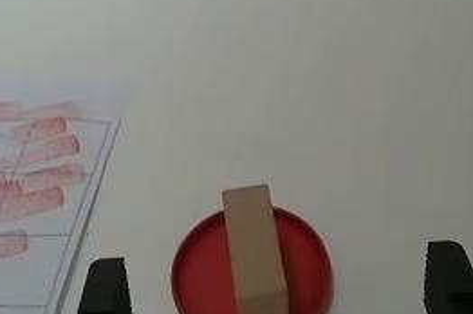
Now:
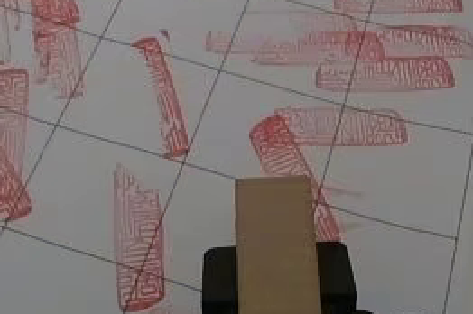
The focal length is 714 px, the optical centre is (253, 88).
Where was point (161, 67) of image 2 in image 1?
out of view
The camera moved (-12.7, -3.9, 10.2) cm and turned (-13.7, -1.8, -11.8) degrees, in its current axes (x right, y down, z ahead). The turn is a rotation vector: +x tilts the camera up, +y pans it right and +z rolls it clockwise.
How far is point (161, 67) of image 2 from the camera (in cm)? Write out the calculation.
Same point in image 1: out of view, so can't triangulate
Depth by eye: about 20.5 cm
